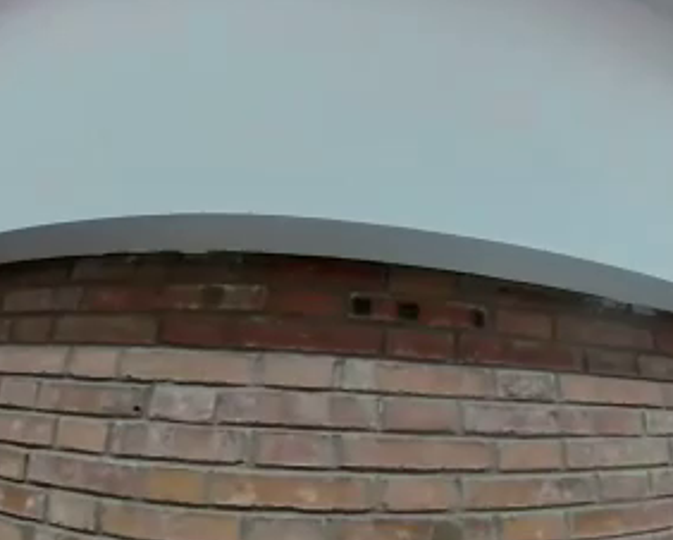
Q1. Which is at less depth: pixel x=232, y=271 or pixel x=332, y=189?
A1. Pixel x=332, y=189.

Q2. Which object lies further away from the lens, pixel x=480, y=536 or pixel x=652, y=297?
A2. Pixel x=652, y=297.

Q3. Give me the depth of pixel x=371, y=424. Report lengths in cm.
A3. Approximately 49.9 centimeters.

Q4. depth from camera for pixel x=593, y=366
Report lengths in cm.
A4. Approximately 50.6 centimeters.

Q5. Say the depth of pixel x=650, y=318. Report lengths in cm.
A5. Approximately 54.6 centimeters.

